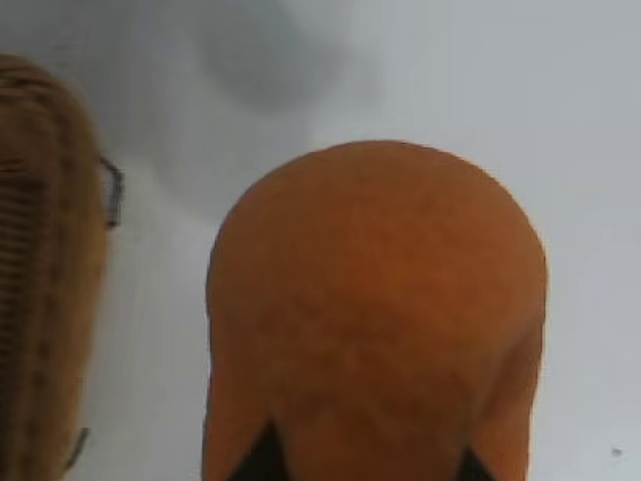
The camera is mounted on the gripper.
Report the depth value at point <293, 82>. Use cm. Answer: Along the camera's viewing axis, point <293, 82> is 34.6 cm out.
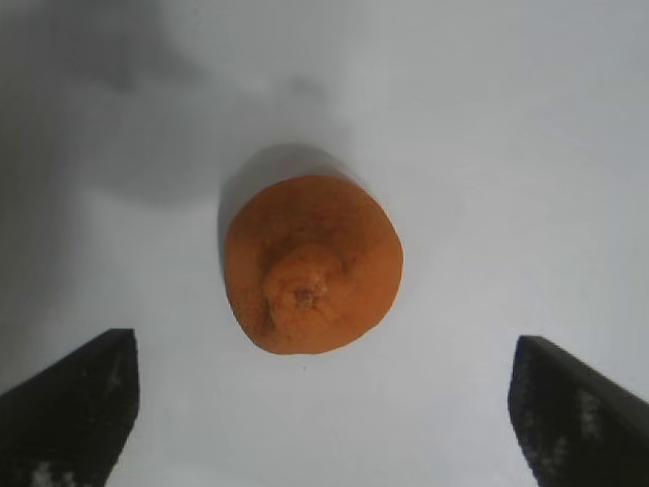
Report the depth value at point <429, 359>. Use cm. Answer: Along the camera's viewing axis, point <429, 359> is 28.7 cm out.
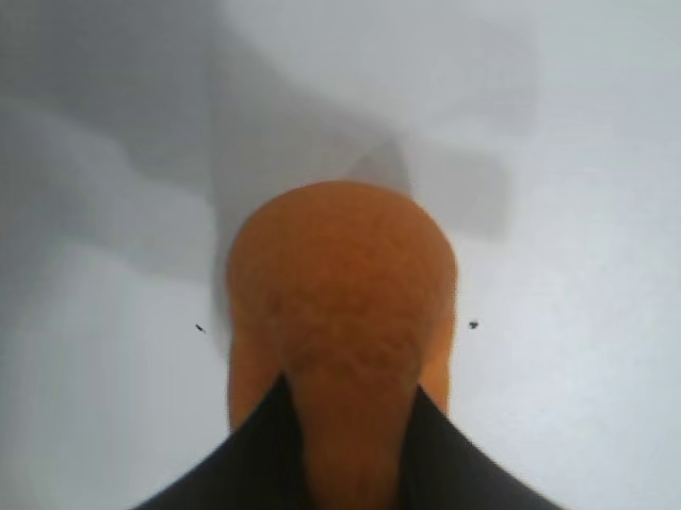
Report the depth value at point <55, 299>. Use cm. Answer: Along the camera's viewing axis, point <55, 299> is 17.7 cm out.
